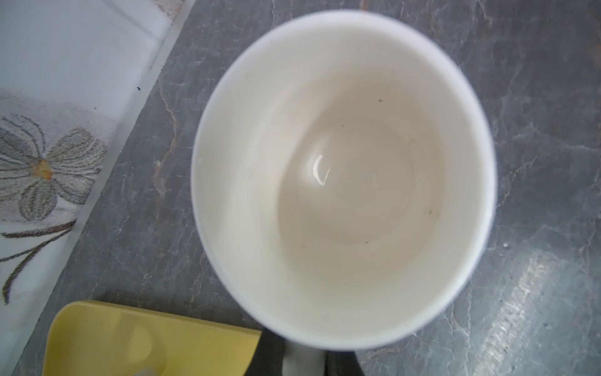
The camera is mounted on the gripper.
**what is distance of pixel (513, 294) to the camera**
Approximately 5.4 inches

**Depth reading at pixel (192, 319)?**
Approximately 6.9 inches

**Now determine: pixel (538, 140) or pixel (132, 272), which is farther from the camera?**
Pixel (132, 272)

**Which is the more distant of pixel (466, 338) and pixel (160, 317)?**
Pixel (160, 317)

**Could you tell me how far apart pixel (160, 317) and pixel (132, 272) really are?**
Approximately 2.2 inches

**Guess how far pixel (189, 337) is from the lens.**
Approximately 6.9 inches

